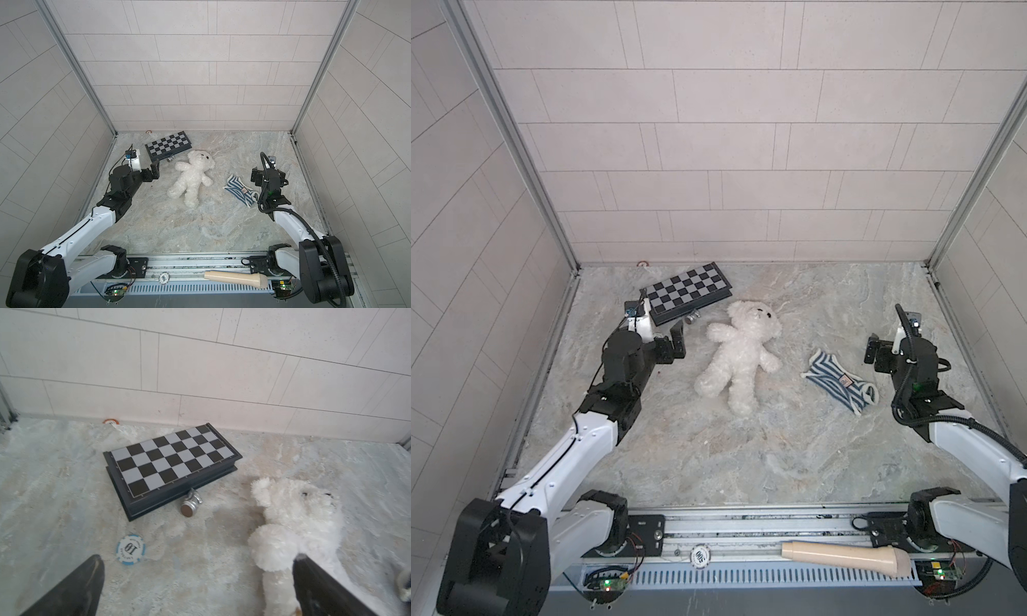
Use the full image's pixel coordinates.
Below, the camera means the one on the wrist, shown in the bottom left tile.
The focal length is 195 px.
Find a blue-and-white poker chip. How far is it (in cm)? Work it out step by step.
Location: (130, 549)
Opposite edges: (116, 549), (144, 549)
Size in pixels = 144 - 116 = 28 px
Physical size ≈ 4.0 cm
Depth = focal length · physical size / size in pixels = 195 · 4.0 / 28 = 27.9 cm
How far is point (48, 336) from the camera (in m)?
0.378
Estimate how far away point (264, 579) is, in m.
0.260
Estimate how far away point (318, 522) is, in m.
0.269
